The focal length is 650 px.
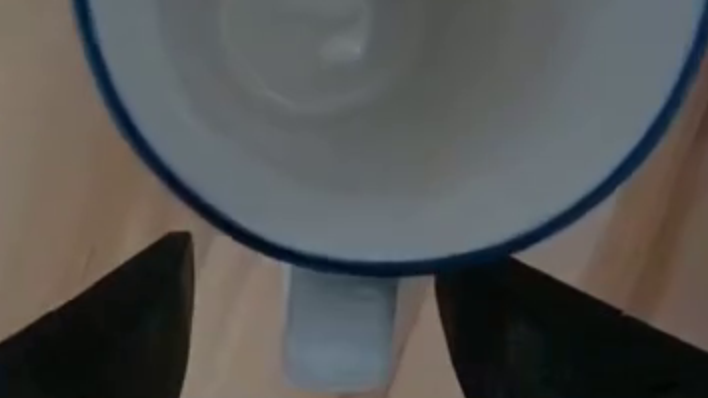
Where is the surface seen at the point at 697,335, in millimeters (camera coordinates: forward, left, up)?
(222, -107, -42)

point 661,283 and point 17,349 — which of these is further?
point 661,283

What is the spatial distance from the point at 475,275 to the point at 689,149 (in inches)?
5.57

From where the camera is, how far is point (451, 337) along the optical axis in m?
0.11

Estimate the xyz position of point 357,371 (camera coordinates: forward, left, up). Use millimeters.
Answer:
(105, 0, -27)

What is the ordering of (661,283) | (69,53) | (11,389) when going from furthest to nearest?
1. (661,283)
2. (69,53)
3. (11,389)

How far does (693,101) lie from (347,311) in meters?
0.15

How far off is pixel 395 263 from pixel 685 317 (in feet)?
0.55

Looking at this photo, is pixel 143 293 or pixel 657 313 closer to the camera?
pixel 143 293

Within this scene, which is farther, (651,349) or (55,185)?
(55,185)

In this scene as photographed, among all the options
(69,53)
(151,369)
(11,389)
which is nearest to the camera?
(11,389)

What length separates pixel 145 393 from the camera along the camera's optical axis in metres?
0.07

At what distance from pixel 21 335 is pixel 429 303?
0.505 feet

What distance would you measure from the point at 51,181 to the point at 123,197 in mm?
22

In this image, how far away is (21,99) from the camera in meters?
0.17

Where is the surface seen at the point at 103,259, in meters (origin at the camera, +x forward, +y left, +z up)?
(0.189, 0.076, -0.018)

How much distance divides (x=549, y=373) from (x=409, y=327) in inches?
5.17

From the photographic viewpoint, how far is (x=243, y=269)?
0.643ft

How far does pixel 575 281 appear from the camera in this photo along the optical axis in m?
0.21

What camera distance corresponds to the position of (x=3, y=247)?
18.3cm

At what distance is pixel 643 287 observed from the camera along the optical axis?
216mm

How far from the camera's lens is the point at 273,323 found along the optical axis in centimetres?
20.1

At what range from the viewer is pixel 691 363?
0.07m
